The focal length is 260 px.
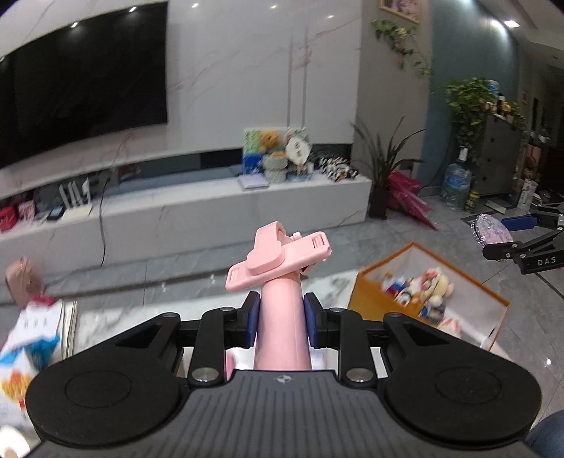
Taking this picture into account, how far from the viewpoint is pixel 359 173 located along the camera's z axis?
171.8cm

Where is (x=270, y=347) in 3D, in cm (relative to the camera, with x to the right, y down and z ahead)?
(-0.6, 4.8, 10.6)

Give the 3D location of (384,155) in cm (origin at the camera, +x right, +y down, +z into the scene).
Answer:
(68.8, -55.7, 166.5)

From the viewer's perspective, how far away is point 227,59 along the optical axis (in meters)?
1.140

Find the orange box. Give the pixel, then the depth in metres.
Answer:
(384, 303), 0.435 metres

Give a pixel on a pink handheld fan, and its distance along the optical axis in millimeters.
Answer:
(279, 282), 138 millimeters

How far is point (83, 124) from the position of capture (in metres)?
0.927

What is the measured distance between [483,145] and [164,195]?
2436 millimetres

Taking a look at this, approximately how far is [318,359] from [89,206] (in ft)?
4.470

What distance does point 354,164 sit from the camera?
1718 mm

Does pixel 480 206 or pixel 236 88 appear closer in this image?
pixel 236 88

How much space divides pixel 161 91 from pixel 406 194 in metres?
1.623

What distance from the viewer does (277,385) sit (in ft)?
0.184

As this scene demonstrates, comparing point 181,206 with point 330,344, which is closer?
point 330,344

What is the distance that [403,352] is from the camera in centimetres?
6.9

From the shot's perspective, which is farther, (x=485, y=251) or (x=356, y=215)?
(x=356, y=215)

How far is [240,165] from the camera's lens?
5.044 feet

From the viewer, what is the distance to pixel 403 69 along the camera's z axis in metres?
1.490

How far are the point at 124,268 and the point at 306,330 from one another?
4.538 feet
